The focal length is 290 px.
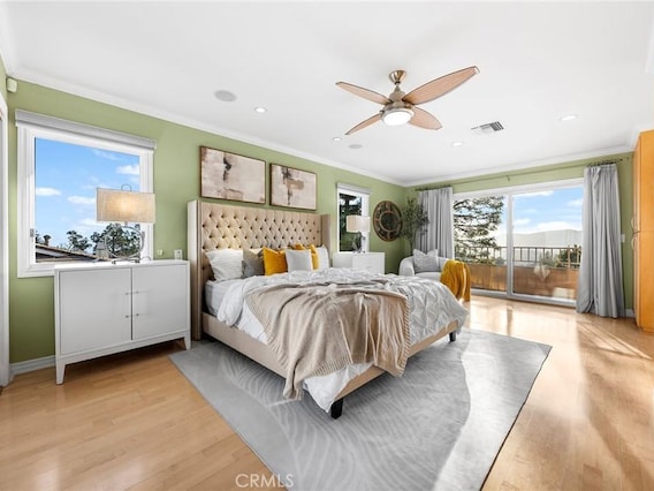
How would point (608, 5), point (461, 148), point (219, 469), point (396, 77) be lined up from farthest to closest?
point (461, 148) > point (396, 77) > point (608, 5) > point (219, 469)

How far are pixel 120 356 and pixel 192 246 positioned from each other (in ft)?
4.19

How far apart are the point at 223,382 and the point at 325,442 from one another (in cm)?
103

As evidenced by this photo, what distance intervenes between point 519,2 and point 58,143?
12.5 feet

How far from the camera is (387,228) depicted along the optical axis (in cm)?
639

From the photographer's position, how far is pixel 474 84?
2.73m

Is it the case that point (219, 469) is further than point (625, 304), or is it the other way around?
point (625, 304)

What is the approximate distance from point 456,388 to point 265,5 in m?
2.92

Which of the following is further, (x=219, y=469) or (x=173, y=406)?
(x=173, y=406)

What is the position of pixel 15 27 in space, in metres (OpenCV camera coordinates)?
(-2.15, -1.50, 1.93)

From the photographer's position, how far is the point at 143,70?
2.44 meters

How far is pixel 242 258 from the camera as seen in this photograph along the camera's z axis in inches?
137

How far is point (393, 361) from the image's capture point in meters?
2.10

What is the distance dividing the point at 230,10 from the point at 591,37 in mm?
2465

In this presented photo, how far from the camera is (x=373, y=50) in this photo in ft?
7.30

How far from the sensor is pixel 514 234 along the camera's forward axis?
18.6ft

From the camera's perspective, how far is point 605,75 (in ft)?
8.55

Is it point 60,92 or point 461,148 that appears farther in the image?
point 461,148

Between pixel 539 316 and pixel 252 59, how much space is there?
16.2 feet

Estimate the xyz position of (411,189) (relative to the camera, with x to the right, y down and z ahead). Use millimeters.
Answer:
(1920, -1277, 6838)

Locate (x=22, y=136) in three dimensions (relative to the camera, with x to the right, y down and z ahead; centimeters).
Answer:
(-259, -92, 238)

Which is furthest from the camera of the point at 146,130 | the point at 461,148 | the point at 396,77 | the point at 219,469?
the point at 461,148

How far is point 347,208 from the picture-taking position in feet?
18.6
